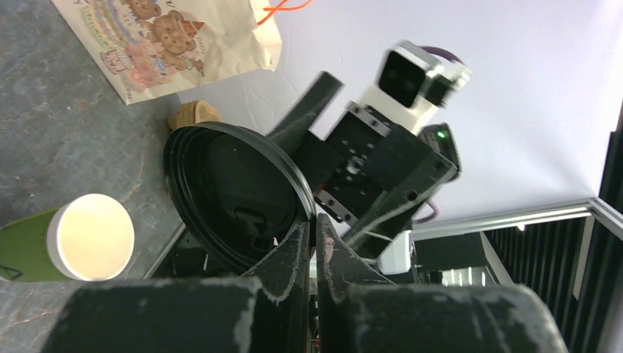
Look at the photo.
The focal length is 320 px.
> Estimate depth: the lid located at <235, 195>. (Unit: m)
0.168 meters
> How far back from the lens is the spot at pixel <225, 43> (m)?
0.466 meters
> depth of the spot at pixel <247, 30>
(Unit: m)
0.450 meters
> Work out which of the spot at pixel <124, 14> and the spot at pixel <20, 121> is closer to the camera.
the spot at pixel <20, 121>
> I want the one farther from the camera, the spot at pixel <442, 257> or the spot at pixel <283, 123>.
the spot at pixel <442, 257>
